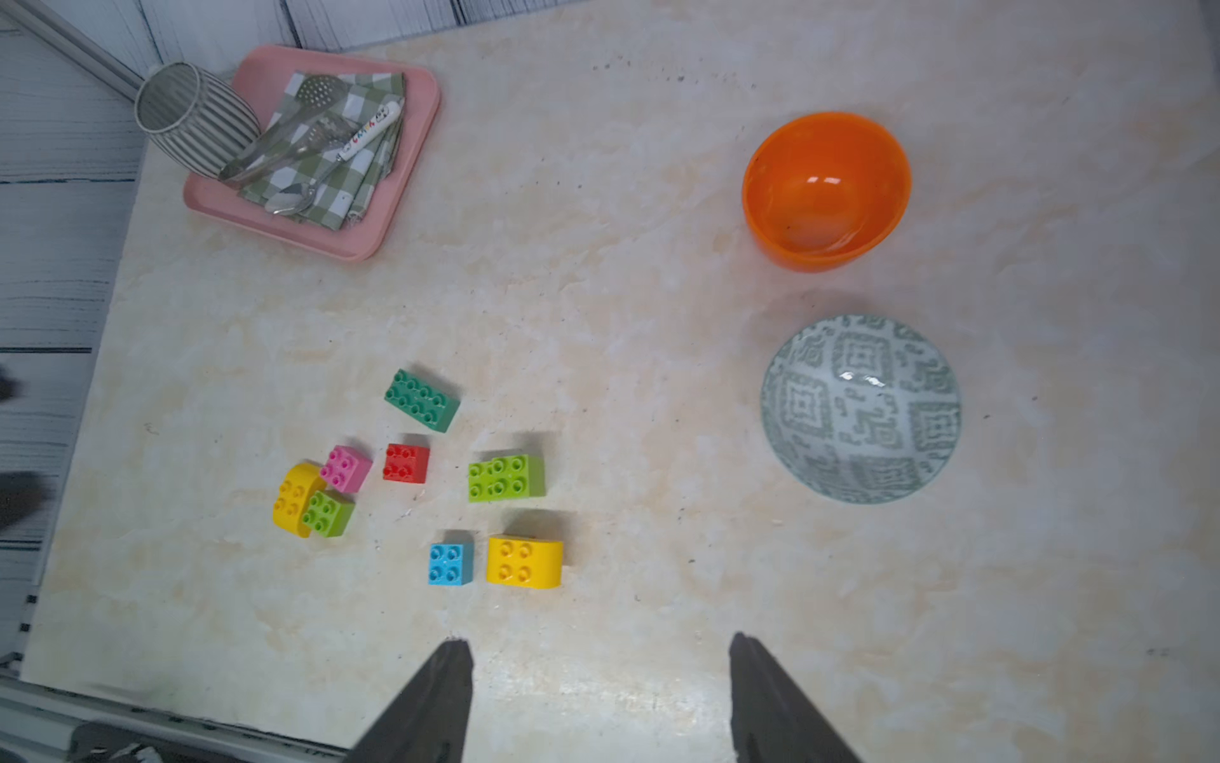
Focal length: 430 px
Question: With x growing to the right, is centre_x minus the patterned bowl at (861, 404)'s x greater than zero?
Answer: No

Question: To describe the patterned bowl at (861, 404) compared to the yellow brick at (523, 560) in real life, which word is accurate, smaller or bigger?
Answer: Bigger

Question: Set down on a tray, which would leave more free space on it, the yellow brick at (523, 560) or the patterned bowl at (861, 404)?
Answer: The yellow brick

